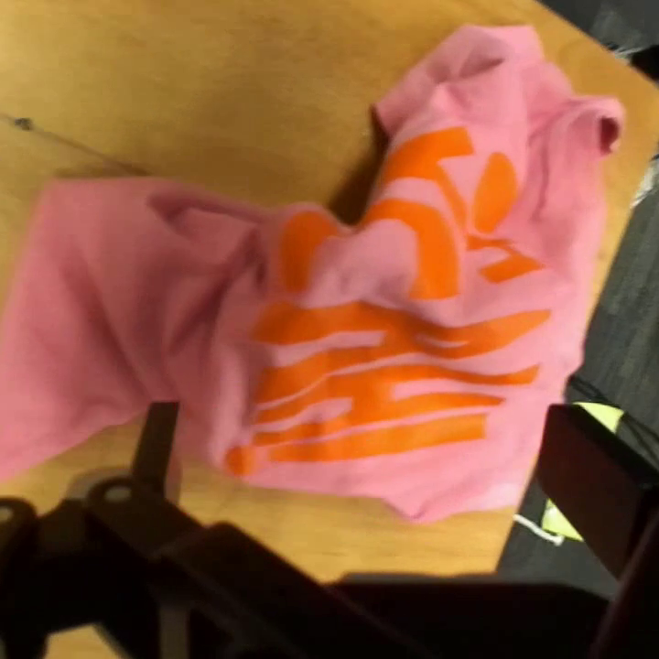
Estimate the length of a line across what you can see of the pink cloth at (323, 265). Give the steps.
Actual size ≈ 22.6 cm
Edges: (23, 249), (591, 281)
Size in the image = √((591 - 23)² + (281 - 249)²) = 569 px
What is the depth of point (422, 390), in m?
0.260
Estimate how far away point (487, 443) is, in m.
0.284
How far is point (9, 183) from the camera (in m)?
0.248
